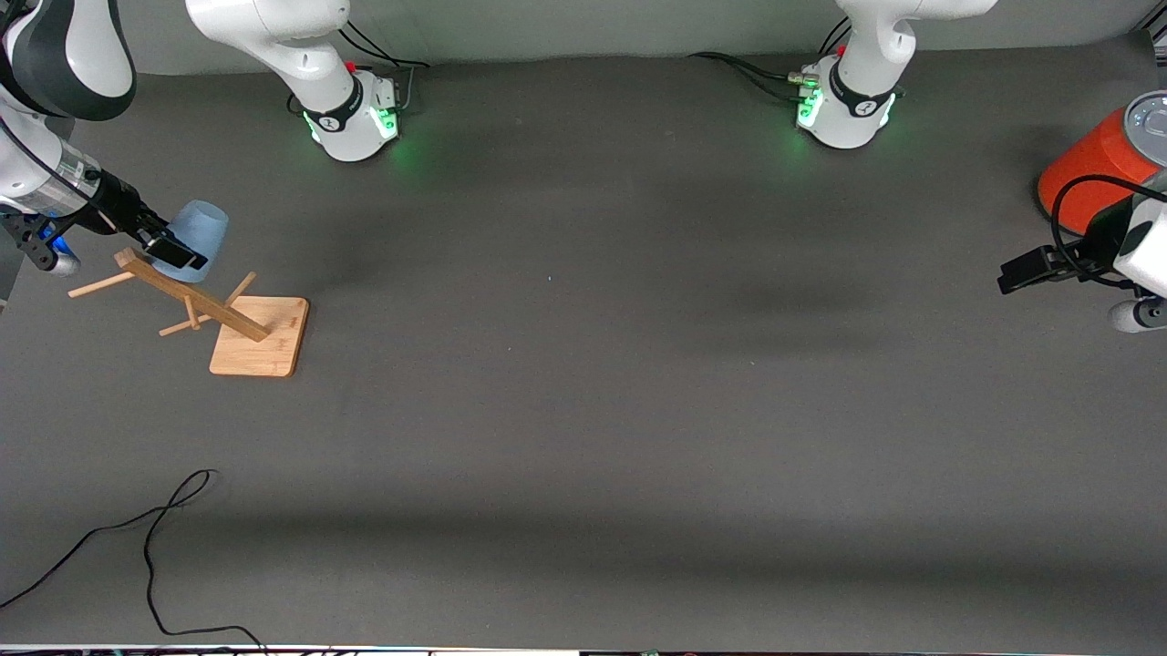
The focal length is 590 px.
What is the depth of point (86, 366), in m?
1.132
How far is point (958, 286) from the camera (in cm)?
110.9
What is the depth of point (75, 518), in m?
1.035
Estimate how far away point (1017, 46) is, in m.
1.294
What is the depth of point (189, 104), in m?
1.348
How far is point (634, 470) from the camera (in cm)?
102.0
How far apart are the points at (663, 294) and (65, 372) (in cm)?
114.6
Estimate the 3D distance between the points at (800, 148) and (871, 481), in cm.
67.4
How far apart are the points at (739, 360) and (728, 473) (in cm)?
20.5
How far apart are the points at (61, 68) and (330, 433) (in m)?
0.653
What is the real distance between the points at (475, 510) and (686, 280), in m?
0.569
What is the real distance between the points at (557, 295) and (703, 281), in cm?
28.0
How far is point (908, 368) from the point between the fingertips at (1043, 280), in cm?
39.3
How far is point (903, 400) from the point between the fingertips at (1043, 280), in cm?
39.6
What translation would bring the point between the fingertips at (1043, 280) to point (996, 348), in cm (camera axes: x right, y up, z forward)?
20.5, -9.2, 37.4
